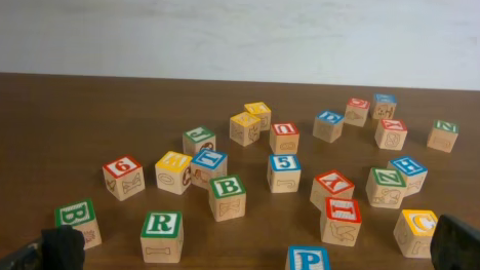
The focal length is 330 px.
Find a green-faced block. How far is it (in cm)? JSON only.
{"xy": [75, 215], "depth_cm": 28.3}
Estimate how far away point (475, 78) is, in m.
0.63
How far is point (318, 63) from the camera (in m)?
0.61
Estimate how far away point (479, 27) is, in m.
0.57
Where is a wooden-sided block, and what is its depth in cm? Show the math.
Pixel: (416, 221)
Opposite edges: (413, 256), (417, 210)
Size in pixels = sqrt((417 - 413)^2 + (256 - 210)^2) = 46 px
Real size: about 4.0 cm
Depth = focal length * real size / size in pixels = 330 * 4.0 / 46 = 28.7 cm
